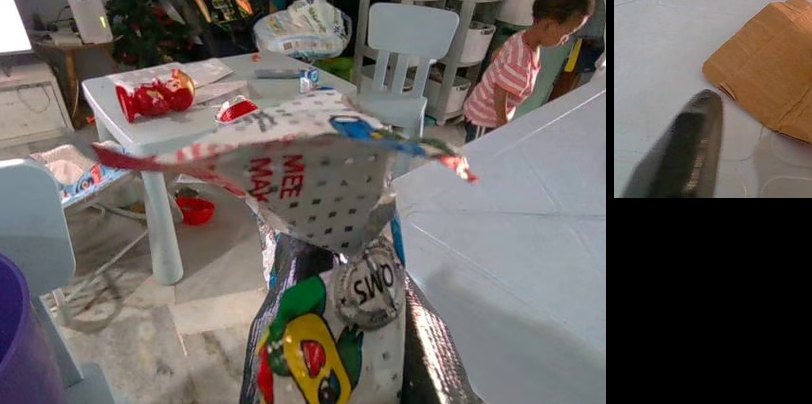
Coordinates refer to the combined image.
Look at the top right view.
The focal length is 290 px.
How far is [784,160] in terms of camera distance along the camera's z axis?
12.3 cm

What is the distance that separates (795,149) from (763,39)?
0.068 metres

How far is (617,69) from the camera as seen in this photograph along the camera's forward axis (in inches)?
6.26

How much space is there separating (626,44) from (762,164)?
4.15 inches

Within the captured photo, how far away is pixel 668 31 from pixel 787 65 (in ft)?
0.257

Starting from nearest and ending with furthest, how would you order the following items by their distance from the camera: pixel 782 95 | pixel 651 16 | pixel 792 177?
pixel 792 177 < pixel 782 95 < pixel 651 16

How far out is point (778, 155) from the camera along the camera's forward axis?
124 millimetres

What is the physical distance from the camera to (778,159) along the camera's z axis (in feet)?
0.403

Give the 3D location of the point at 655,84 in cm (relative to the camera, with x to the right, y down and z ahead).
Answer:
(-2.9, -0.7, 15.2)

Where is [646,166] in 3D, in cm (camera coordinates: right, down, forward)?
(-1.6, 1.6, 7.4)

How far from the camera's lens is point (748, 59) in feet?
0.513

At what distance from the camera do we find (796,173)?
0.388 feet

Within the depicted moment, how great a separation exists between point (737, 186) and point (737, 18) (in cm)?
12.4

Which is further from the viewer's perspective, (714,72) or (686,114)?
(714,72)

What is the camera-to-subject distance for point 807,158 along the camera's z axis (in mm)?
123

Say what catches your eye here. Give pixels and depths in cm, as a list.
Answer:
- cardboard (805,80): 15.1 cm

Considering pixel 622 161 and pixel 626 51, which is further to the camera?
pixel 626 51

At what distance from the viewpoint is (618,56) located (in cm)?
16.7
